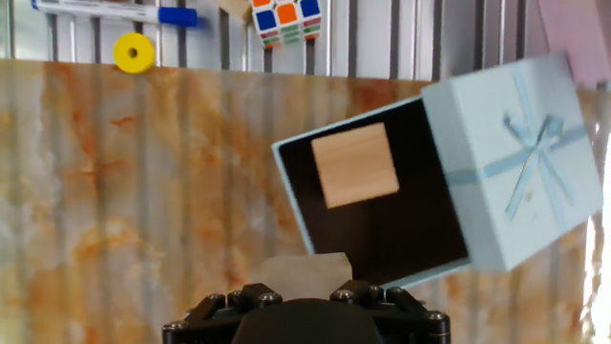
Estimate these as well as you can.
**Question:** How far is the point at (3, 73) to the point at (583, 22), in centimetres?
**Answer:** ~51 centimetres

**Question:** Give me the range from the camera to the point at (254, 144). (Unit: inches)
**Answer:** I'd say 16 inches.

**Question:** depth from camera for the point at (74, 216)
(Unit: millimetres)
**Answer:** It's about 411 millimetres away.

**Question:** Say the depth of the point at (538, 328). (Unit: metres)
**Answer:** The depth is 0.43 metres.

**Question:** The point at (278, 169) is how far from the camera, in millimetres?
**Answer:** Approximately 411 millimetres.

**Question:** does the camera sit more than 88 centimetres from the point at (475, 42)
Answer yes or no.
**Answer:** No.

